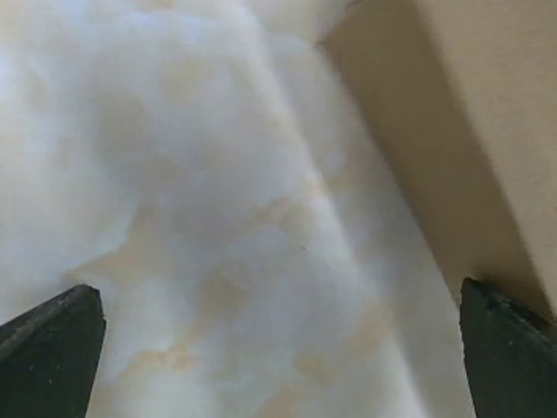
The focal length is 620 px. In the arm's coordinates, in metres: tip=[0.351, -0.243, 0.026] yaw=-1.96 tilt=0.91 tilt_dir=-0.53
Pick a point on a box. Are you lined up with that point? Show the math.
Box: pixel (556, 67)
Where the gripper would land if it went straight down: (269, 295)
Offset right in the image: about 0.047 m
Offset up in the image: about 0.046 m
Image right, in the arm's axes = (cos(yaw), sin(yaw)) = (cos(-1.96), sin(-1.96)) = (-0.379, -0.925)
Image up, in the arm's axes = (-sin(yaw), cos(yaw)) = (0.925, -0.379)
Move = offset right * image right + offset up * image up = 0.047 * (-0.379, -0.925) + 0.046 * (0.925, -0.379) = (0.025, -0.061) m
New position = tip + move = (0.351, -0.243) + (0.025, -0.061) = (0.376, -0.304) m
Distance to move = sqrt(0.025^2 + (-0.061)^2) = 0.066 m
Lined up (within 0.02 m)? 0.066 >= 0.02, so no
